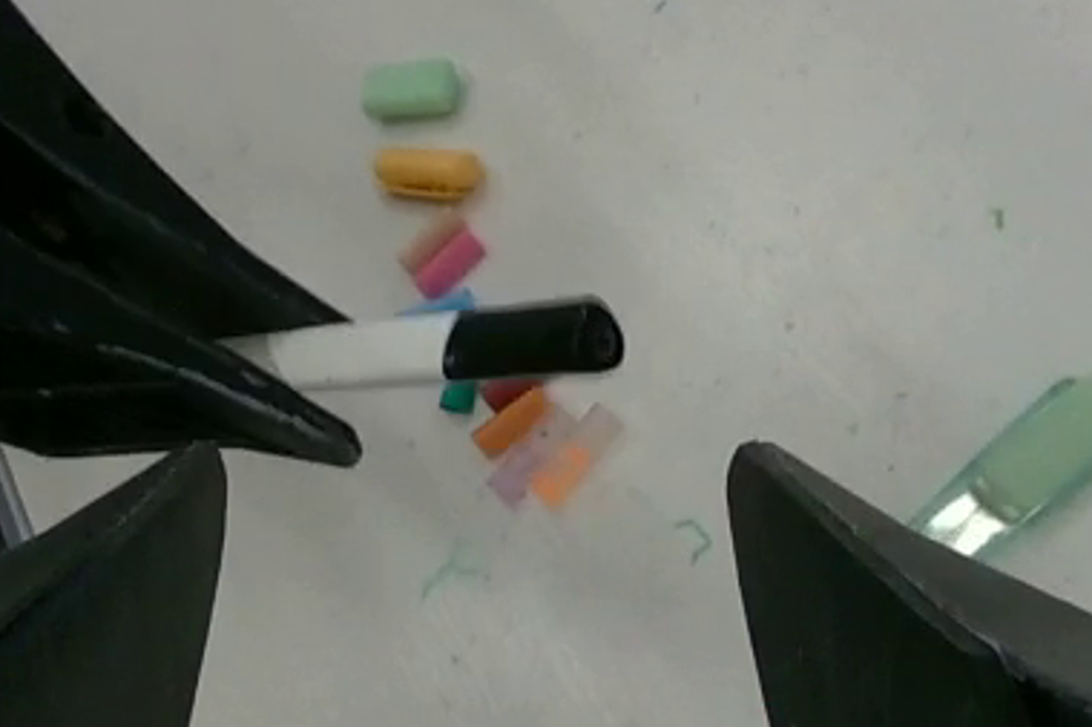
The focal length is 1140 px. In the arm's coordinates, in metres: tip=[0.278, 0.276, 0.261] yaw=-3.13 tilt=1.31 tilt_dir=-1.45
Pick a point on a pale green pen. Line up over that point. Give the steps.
Pale green pen: at (1073, 435)
Going straight down, the gripper lands at: (771, 624)
Offset right in the image ≈ 0.095 m
Offset up in the image ≈ 0.049 m
Image right, in the arm's axes = (cos(yaw), sin(yaw)) = (cos(-3.13), sin(-3.13)) = (-1.000, -0.012)
Image up, in the arm's axes = (-sin(yaw), cos(yaw)) = (0.012, -1.000)
Move = offset right · image right + offset up · image up = 0.095 · (-1.000, -0.012) + 0.049 · (0.012, -1.000) = (-0.094, -0.050) m
New position = tip + move = (0.278, 0.276) + (-0.094, -0.050) = (0.184, 0.226) m
Distance to move = √((-0.094)² + (-0.050)²) = 0.106 m
Lined up before the move (within 0.02 m)? 0.106 ≥ 0.02, so no
